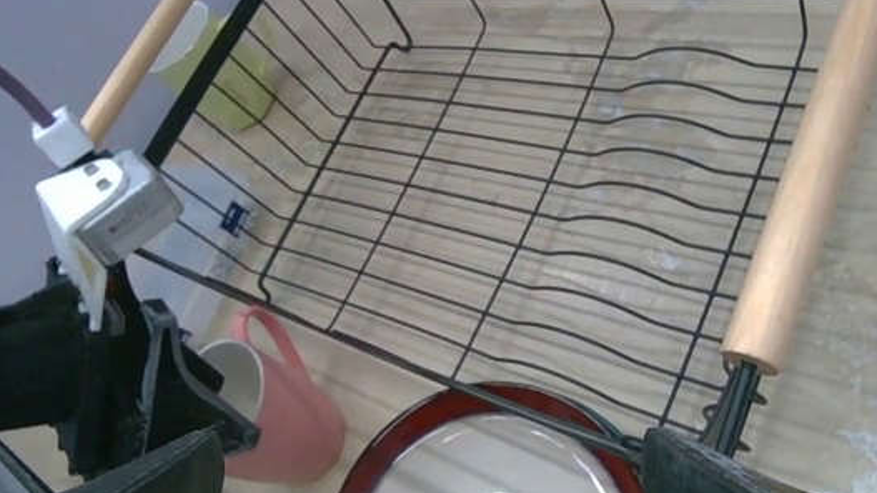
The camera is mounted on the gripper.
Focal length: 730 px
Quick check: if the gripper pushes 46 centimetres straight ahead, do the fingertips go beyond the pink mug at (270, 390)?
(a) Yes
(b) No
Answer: a
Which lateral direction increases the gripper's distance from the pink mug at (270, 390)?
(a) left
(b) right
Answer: b
